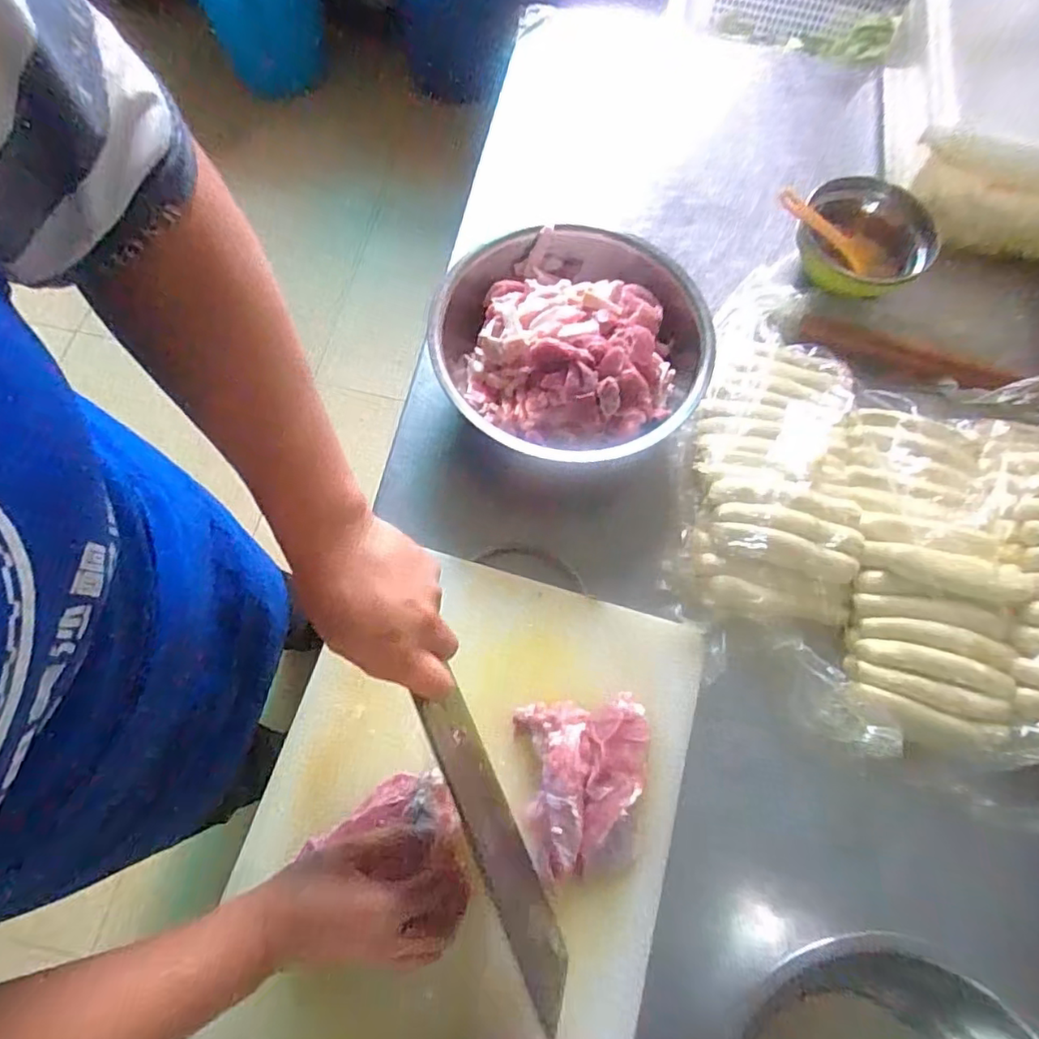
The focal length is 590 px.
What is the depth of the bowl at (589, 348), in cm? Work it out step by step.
Endpoints: (428, 347), (715, 347)
Physical span ≈ 27.7 cm
Apparent span = 715 − 428 = 287 px
Depth = focal length × physical span ÷ apparent span = 590 × 27.7 ÷ 287 = 56.9 cm
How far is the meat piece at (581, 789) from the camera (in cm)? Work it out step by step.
Endpoints: (565, 702), (565, 882)
Physical span ≈ 13.8 cm
Apparent span = 882 − 702 = 180 px
Depth = focal length × physical span ÷ apparent span = 590 × 13.8 ÷ 180 = 45.2 cm
